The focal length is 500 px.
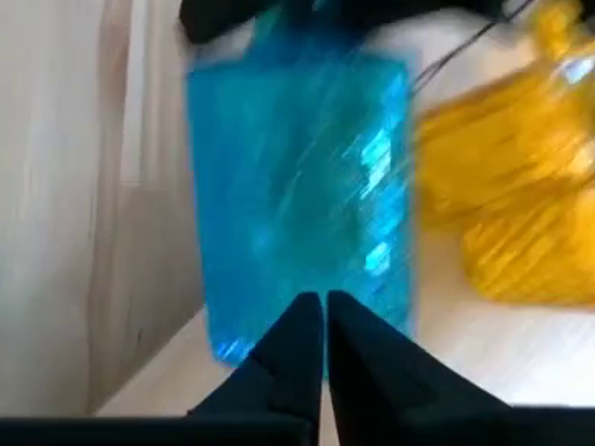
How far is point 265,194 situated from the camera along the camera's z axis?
120 millimetres

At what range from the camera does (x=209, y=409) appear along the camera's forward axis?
58 mm

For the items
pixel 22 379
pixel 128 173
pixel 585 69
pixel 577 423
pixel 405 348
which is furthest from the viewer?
pixel 128 173

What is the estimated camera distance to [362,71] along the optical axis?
11.9 centimetres

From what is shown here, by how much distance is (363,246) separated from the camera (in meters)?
0.125

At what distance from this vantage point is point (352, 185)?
0.122 m

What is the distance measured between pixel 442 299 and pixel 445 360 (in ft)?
0.105

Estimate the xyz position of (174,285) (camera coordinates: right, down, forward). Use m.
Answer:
(-0.063, 0.032, 0.251)

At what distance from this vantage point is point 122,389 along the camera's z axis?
192 millimetres

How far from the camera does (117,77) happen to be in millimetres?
259

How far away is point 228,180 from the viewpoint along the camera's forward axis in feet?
0.396

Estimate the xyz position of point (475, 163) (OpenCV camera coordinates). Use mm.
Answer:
(77, -26, 219)

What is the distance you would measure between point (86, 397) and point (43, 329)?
0.120 ft

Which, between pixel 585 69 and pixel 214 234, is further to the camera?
pixel 585 69

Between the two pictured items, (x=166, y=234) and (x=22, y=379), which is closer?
(x=22, y=379)

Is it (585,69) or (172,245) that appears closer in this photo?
(585,69)

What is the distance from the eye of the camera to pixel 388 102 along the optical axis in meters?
0.123

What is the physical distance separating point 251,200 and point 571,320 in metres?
0.271

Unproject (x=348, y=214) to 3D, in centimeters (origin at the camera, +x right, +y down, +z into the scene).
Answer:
(1.2, -0.2, 12.3)

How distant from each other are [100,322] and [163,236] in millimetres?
52

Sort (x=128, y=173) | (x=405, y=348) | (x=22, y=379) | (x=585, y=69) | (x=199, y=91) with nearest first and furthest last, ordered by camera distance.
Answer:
(x=405, y=348), (x=199, y=91), (x=585, y=69), (x=22, y=379), (x=128, y=173)

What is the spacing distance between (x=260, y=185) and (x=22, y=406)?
0.555 feet
